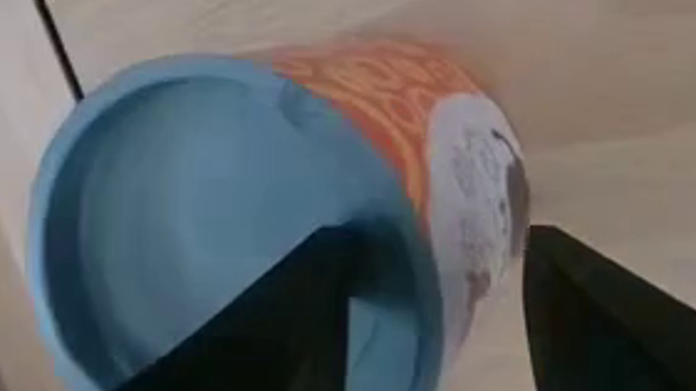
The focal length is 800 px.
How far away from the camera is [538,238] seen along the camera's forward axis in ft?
0.34

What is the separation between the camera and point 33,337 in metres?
0.27

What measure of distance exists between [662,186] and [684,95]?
1.6 centimetres

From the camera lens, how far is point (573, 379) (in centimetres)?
8.8

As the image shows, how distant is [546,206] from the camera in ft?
0.47

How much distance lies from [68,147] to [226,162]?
0.85 inches

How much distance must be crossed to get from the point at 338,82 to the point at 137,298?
46mm

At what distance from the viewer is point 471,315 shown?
11.0 cm

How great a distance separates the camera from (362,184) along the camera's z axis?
98 millimetres

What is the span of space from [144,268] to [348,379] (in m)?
0.04

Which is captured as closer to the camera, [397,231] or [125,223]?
[397,231]

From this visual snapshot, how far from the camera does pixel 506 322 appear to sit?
16.7 centimetres

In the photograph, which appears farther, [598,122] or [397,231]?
[598,122]

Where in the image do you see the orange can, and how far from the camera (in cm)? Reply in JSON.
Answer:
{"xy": [300, 221], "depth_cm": 10.9}

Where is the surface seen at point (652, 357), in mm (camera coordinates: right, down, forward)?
(26, 14, 70)

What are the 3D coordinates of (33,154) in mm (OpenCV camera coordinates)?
(-97, -13, 249)

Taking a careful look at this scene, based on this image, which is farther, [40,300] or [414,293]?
[40,300]

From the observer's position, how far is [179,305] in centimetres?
12.1
